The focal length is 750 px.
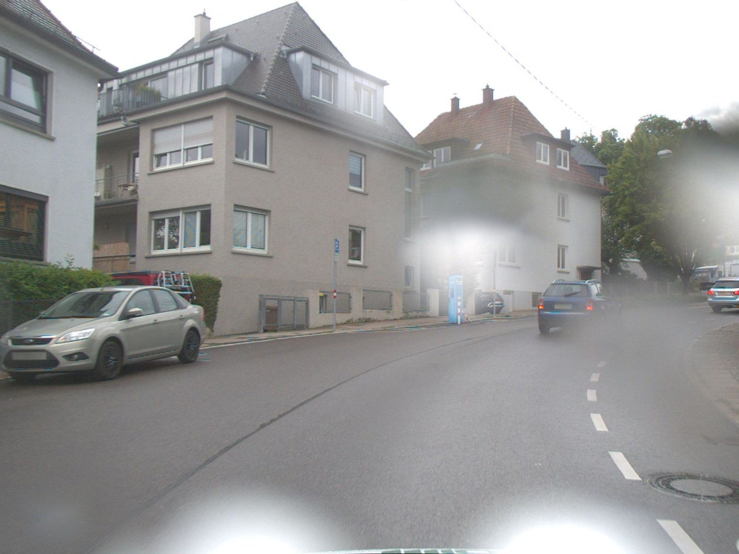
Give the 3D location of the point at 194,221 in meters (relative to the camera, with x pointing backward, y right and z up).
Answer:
(-27.29, -6.33, 1.91)

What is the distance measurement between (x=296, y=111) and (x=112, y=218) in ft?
33.2

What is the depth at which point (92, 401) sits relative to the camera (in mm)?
9829

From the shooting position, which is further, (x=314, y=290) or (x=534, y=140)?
(x=534, y=140)

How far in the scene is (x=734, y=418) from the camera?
837 cm

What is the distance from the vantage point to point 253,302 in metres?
26.7

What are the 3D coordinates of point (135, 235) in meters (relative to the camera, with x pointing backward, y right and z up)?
(-31.85, -9.85, 1.68)

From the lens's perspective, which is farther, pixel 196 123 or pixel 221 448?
pixel 196 123

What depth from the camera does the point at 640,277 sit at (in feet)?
206

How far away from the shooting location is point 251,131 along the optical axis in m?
27.2

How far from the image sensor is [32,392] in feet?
36.5

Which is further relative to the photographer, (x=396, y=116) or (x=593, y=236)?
(x=593, y=236)

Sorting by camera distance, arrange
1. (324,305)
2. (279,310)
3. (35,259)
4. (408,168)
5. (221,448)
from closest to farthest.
(221,448) → (35,259) → (279,310) → (324,305) → (408,168)

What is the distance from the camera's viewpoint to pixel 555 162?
147 ft

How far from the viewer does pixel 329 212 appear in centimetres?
3021

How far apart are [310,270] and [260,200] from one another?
11.5 ft

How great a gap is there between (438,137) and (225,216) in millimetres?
25867

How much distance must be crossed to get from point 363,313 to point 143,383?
62.1ft

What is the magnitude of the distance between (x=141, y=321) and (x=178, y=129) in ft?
53.8

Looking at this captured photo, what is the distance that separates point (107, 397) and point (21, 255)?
30.5ft

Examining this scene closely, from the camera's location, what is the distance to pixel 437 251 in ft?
121

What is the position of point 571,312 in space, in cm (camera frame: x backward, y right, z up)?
(-1901, 520, -88)

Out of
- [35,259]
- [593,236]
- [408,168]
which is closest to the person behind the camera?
[35,259]
